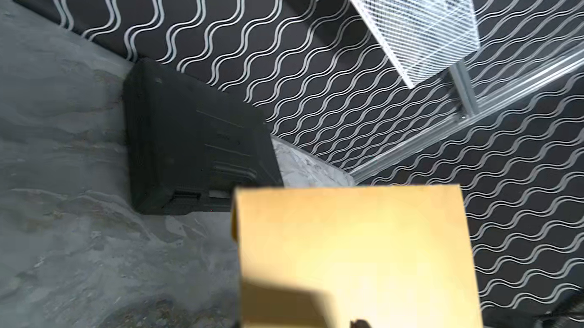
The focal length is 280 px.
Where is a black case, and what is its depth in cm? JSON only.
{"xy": [200, 146], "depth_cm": 36.4}
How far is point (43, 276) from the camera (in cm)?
24.6
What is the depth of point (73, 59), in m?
0.346
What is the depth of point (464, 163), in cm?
80.2
